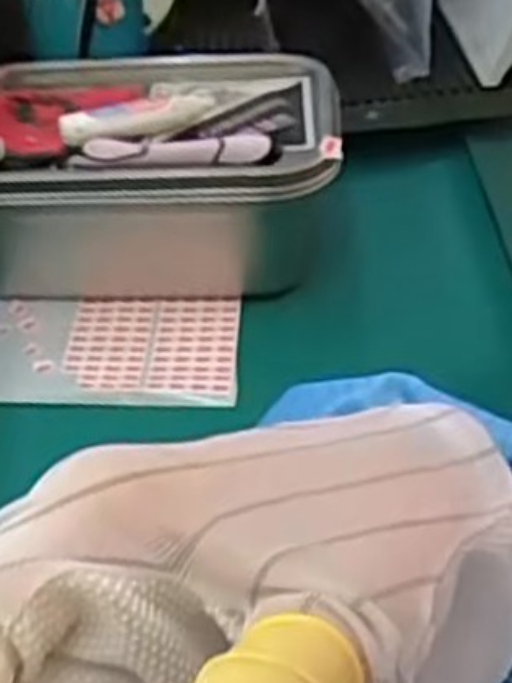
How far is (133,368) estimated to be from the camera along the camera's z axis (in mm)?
632

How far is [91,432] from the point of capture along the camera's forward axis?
1.982ft

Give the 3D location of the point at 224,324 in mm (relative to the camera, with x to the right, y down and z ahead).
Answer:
(-19, -9, 665)

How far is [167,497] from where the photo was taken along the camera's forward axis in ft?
0.57

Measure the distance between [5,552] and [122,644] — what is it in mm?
23

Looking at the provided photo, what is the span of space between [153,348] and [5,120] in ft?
0.56

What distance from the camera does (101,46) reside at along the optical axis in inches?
31.08

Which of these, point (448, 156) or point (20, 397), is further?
point (448, 156)

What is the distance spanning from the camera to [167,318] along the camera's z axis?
666mm

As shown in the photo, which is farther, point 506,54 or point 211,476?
point 506,54

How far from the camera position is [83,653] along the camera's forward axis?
0.17 m

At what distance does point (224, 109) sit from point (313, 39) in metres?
0.40

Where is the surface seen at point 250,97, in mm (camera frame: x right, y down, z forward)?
(-5, -147, 715)

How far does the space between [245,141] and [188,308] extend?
0.10m

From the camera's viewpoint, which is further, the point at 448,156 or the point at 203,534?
the point at 448,156

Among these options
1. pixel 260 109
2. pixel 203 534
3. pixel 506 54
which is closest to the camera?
pixel 203 534

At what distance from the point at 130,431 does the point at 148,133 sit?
17.1 centimetres

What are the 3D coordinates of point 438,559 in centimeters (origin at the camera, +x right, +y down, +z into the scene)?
(3.0, 3.6, 18.6)

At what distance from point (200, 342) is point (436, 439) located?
44.7cm

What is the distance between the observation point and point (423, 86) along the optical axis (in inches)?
31.73

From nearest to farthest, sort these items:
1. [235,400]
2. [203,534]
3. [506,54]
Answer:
[203,534] → [235,400] → [506,54]

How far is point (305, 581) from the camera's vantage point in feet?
0.54

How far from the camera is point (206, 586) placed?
6.74 inches
